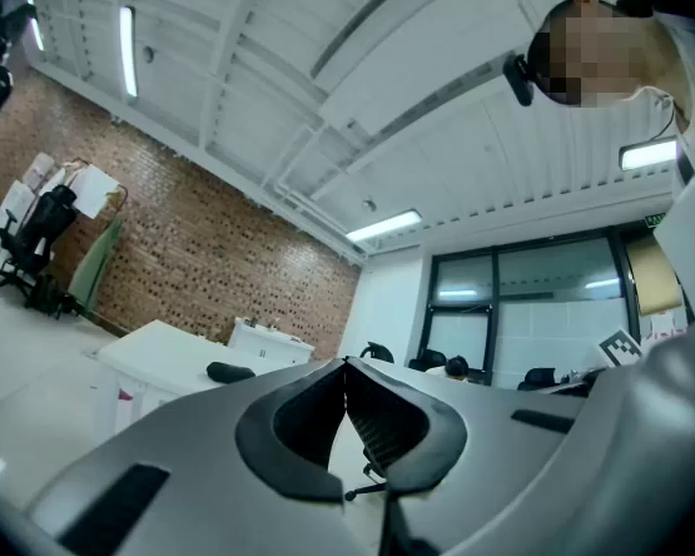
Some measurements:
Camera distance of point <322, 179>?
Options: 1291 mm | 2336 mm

2336 mm

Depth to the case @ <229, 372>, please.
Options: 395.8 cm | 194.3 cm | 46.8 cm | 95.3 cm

46.8 cm

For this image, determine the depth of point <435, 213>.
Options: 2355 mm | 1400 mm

2355 mm

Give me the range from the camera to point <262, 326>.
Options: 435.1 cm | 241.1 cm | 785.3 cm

241.1 cm

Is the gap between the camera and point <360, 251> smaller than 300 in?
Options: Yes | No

Yes

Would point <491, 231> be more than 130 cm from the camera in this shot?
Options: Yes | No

Yes

